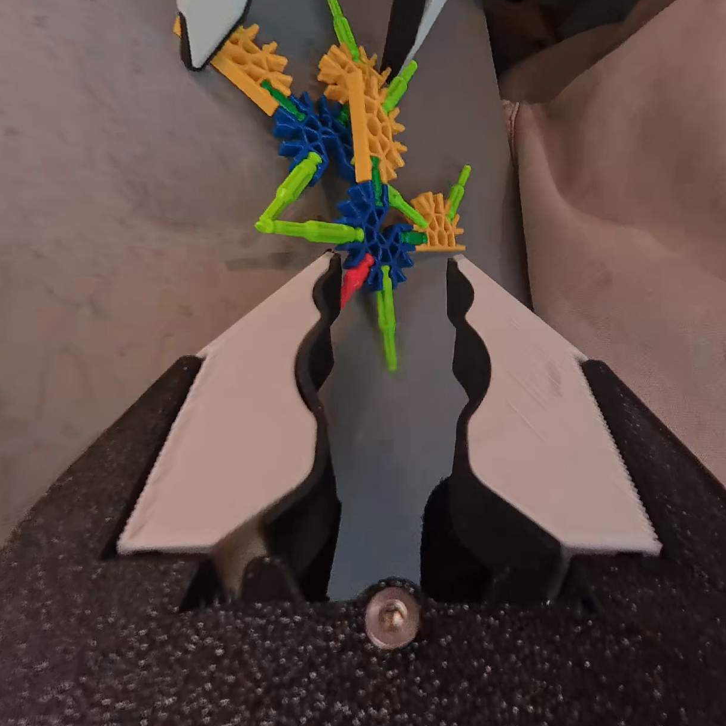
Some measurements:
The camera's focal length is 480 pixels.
[request] What's the as-the-crow-flies distance from the red rod at pixel (357, 279) to point (653, 539)?
1) 23.7 centimetres
2) 11.4 centimetres
[reply] 2
[request] distance camera the red rod at pixel (357, 279)
1) 23.9 centimetres
2) 10.4 centimetres
3) 15.8 centimetres
[reply] 3
[request] Depth reading at point (529, 111)?
1) 27.5 centimetres
2) 19.1 centimetres
[reply] 1
